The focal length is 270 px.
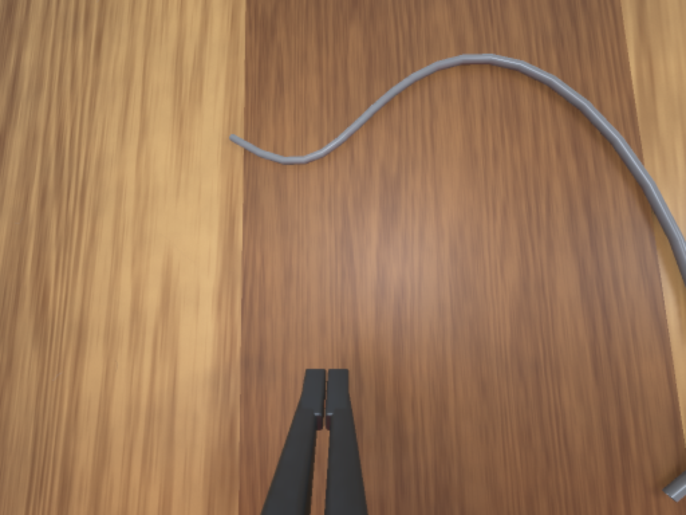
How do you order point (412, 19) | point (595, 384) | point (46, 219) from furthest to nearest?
point (46, 219) → point (412, 19) → point (595, 384)

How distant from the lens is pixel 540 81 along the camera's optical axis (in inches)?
6.78

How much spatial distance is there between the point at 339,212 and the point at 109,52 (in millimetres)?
273

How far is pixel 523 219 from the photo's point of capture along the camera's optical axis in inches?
6.65

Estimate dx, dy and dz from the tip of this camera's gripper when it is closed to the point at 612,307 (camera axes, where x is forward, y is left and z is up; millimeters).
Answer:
(14, -163, 33)

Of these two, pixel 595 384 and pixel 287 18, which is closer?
pixel 595 384

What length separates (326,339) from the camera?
0.609 ft

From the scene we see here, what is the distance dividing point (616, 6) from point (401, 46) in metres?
0.133

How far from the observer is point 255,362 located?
0.194 m

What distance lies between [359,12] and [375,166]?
4.82 inches

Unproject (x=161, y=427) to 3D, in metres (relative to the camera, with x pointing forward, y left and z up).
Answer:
(0.204, 0.137, -0.128)

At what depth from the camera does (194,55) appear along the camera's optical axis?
0.760 feet

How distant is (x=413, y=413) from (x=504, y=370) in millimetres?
61

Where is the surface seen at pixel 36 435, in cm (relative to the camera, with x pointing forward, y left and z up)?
(22.5, 25.5, -14.8)

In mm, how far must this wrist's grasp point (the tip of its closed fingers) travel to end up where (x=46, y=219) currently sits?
298

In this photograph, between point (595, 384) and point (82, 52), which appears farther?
point (82, 52)

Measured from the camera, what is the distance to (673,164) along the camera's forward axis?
157mm

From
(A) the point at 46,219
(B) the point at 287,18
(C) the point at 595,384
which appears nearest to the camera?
(C) the point at 595,384

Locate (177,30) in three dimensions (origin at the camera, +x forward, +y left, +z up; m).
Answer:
(0.238, 0.145, 0.200)

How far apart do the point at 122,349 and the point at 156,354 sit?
32mm

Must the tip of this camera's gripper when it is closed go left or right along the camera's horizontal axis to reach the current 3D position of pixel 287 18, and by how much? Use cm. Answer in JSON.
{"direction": "left", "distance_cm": 3.6}

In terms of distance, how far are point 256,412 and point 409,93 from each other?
0.817 feet

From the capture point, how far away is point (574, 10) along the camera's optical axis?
0.175m

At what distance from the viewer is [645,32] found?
0.166m

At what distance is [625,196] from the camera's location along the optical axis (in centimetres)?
16.0
